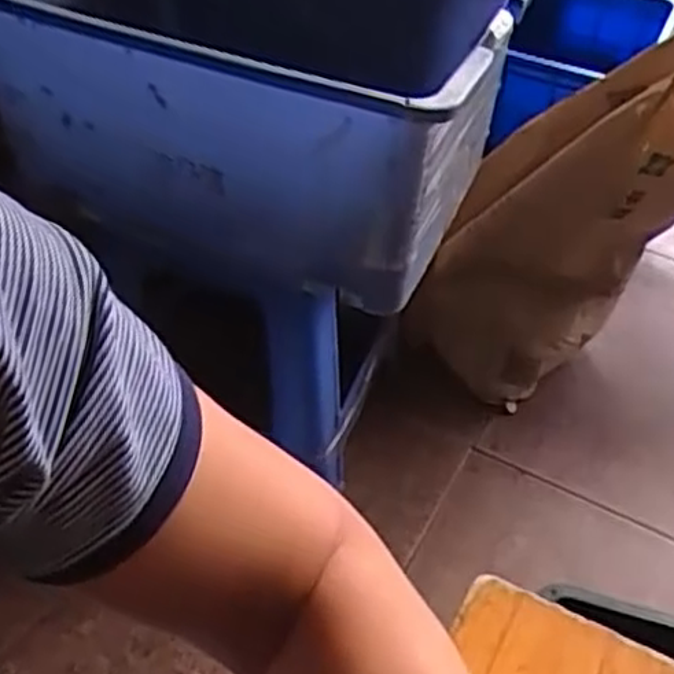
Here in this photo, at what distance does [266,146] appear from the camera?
0.775m

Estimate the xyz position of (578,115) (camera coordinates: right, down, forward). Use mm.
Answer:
(341, -312, 1210)

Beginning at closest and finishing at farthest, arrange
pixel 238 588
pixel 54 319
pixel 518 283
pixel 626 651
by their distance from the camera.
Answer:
1. pixel 54 319
2. pixel 238 588
3. pixel 626 651
4. pixel 518 283

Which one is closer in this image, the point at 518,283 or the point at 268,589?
the point at 268,589

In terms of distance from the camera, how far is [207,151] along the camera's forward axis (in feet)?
2.663

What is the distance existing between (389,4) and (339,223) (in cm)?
25.3

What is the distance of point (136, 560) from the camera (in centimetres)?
30.1

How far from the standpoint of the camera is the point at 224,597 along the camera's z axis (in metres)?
0.307

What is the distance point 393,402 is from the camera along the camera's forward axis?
1335 millimetres

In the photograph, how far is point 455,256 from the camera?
1.326 metres

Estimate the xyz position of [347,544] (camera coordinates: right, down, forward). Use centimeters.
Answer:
(0.4, 7.6, 32.7)

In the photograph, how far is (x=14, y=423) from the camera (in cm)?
21.6

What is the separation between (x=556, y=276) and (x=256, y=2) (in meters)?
0.617

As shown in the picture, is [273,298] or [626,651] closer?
[626,651]

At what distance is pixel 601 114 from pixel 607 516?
1.905ft

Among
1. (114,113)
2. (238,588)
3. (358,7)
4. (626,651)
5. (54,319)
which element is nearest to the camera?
(54,319)

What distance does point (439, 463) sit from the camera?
4.423ft

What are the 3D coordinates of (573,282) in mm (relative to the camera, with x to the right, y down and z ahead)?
(366, -85, 1336)

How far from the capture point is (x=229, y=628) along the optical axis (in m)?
0.311

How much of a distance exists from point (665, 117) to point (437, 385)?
20.30 inches

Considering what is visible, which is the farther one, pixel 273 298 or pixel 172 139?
pixel 273 298

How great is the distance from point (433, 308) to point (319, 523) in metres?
1.059

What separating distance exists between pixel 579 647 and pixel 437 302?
1.039 meters
